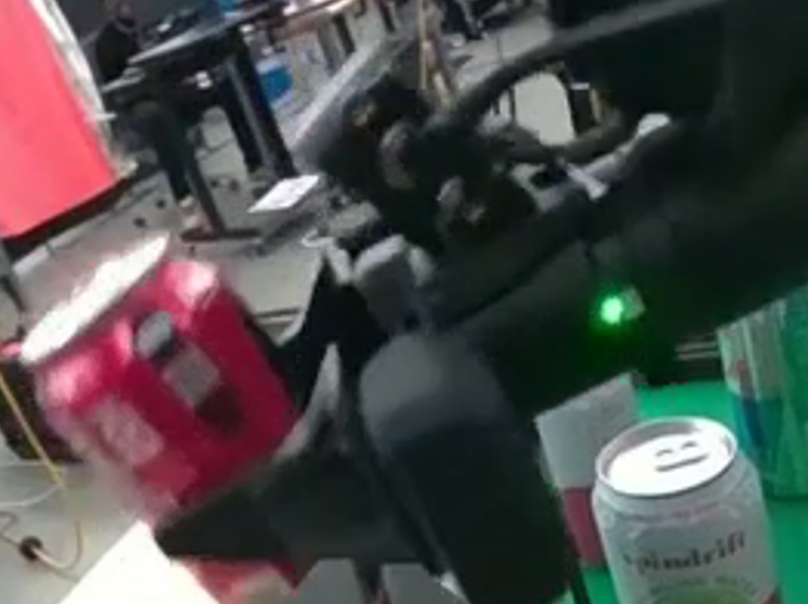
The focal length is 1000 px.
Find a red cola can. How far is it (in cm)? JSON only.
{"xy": [161, 392], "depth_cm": 26.2}
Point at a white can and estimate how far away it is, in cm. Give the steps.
Position in the image: (683, 513)
Endpoints: (618, 589), (773, 550)
Span in pixels = √((773 − 618)² + (589 − 550)²) = 160 px
Real span ≈ 6.2 cm
Distance = focal length × real span / span in pixels = 1000 × 6.2 / 160 = 38.8 cm
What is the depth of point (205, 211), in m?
4.522
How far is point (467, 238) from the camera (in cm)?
25.4
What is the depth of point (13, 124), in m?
5.225
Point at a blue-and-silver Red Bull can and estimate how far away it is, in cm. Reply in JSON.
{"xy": [778, 365], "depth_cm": 50.7}
